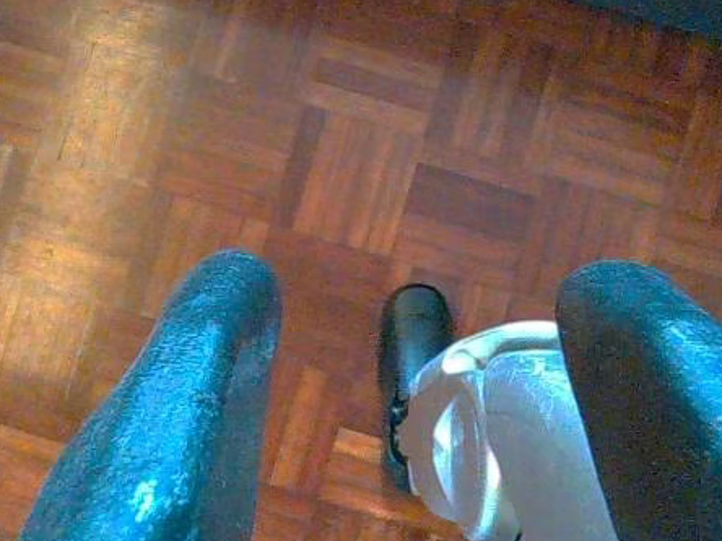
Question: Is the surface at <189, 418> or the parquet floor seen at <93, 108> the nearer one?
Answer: surface at <189, 418>

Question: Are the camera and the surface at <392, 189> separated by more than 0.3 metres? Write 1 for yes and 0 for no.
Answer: 1

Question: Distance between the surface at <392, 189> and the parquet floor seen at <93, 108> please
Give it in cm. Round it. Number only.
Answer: 32

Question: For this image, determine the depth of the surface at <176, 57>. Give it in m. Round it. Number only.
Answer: 0.67

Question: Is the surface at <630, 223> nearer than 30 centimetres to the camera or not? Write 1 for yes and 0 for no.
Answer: 0

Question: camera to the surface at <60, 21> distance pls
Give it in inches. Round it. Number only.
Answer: 27

